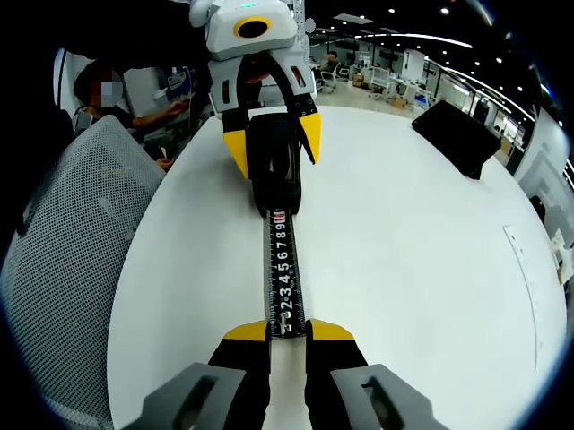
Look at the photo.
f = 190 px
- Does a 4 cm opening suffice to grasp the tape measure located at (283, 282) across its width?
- Yes.
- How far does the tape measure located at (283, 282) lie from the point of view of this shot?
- Roughly 13.1 cm.
